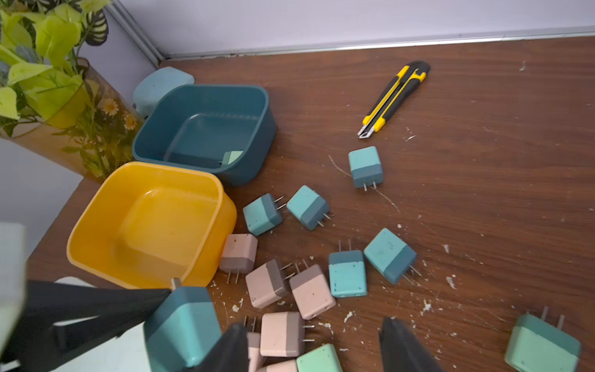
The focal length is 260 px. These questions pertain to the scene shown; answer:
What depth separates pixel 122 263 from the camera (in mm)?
451

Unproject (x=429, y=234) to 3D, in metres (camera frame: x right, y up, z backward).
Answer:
(0.170, -0.058, -0.332)

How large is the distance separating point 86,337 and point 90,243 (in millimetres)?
346

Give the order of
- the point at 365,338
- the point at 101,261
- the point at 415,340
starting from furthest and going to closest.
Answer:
1. the point at 101,261
2. the point at 365,338
3. the point at 415,340

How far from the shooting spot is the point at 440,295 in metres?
0.29

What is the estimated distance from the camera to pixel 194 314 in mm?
166

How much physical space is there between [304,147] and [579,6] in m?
0.45

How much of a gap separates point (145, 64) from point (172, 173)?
489 mm

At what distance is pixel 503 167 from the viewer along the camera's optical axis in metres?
0.35

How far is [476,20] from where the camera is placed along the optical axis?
1.393 feet

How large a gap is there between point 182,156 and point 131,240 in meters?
0.17

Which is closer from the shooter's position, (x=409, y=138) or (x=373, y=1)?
(x=409, y=138)

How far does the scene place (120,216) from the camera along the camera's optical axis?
484mm

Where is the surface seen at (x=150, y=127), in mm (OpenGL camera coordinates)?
(-283, 106, -517)

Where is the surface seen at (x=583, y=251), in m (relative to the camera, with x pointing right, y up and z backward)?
(0.310, -0.066, -0.272)

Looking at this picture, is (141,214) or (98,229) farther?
(141,214)

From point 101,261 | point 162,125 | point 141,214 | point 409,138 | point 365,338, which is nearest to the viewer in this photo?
point 365,338

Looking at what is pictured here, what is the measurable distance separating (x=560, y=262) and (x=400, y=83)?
32.3 centimetres

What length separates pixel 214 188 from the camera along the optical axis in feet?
1.37

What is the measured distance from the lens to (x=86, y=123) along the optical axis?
0.44 metres

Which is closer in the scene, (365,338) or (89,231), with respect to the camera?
(365,338)

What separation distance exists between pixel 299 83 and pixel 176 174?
0.31 m

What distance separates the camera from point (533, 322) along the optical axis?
23.7 centimetres
